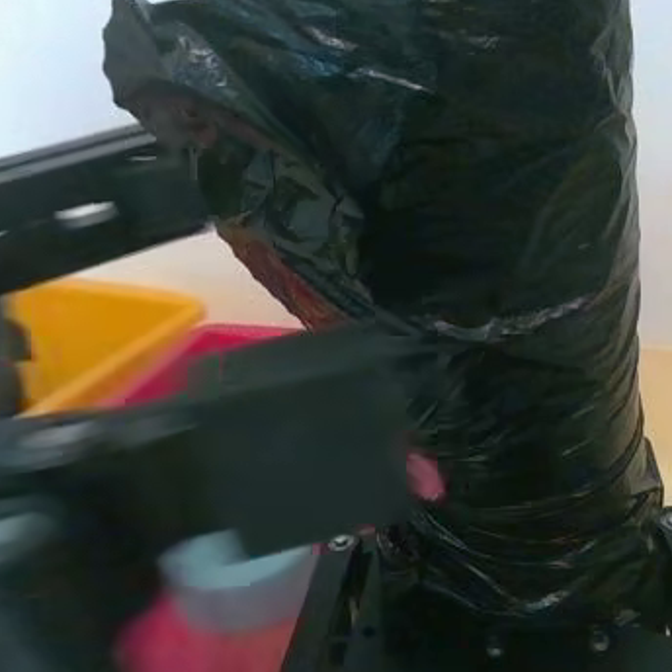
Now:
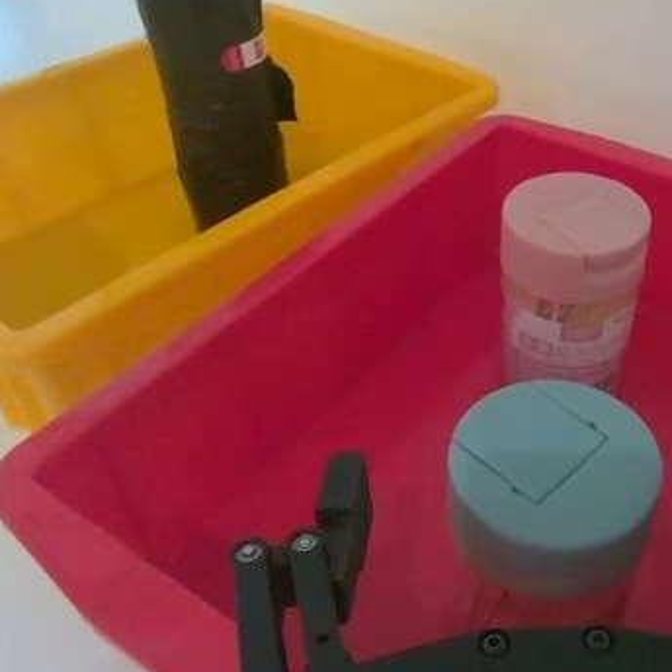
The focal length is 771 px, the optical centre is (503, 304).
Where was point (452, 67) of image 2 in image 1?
[165, 295]
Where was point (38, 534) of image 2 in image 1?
out of view
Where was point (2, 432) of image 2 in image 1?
out of view
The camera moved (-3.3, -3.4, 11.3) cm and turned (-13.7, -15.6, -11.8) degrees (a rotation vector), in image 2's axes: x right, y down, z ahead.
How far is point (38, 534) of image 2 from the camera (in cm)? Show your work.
Same point in image 1: out of view, so can't triangulate
Depth by eye ≈ 17.2 cm
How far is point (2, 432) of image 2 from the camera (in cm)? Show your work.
Same point in image 1: out of view, so can't triangulate
Depth by eye ≈ 27.7 cm
